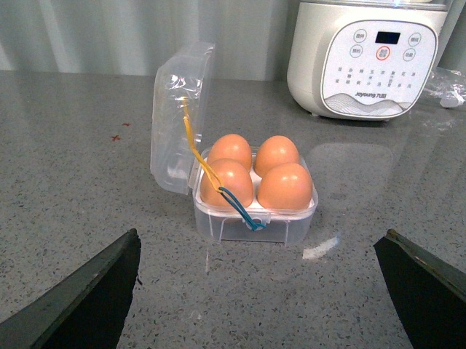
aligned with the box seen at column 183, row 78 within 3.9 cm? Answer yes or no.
no

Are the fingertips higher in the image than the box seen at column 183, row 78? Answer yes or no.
no

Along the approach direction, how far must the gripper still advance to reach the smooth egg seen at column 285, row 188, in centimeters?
approx. 10.3 cm

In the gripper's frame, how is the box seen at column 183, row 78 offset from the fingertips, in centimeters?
3.6 cm to the left; 3.7 cm up; 9.3 cm forward

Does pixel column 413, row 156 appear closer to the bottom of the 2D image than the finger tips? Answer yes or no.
no

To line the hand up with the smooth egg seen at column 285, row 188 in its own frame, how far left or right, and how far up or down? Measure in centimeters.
3.0 cm to the right; 4.3 cm down

